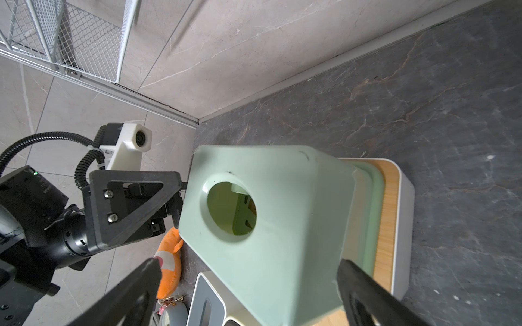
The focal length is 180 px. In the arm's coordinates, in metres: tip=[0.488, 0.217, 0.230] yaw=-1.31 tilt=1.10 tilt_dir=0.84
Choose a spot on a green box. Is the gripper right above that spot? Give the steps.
Green box: pixel (282, 225)
Where the gripper would land: (279, 264)
Offset right in the image ≈ 0.004 m
Offset up in the image ≈ 0.021 m
Image right, in the arm's axes = (cos(yaw), sin(yaw)) = (cos(-1.31), sin(-1.31)) = (0.258, -0.966)
Image up, in the arm's axes = (-sin(yaw), cos(yaw)) = (0.966, 0.258)
Move = offset right × image right + offset up × image up = 0.004 × (0.258, -0.966) + 0.021 × (0.966, 0.258) = (0.021, 0.002) m
Goal = tip + move = (0.488, 0.217) + (0.021, 0.002) = (0.509, 0.219) m
Length of the move = √(0.021² + 0.002²) = 0.021 m
Lined up (within 0.02 m)? 0.021 ≥ 0.02, so no
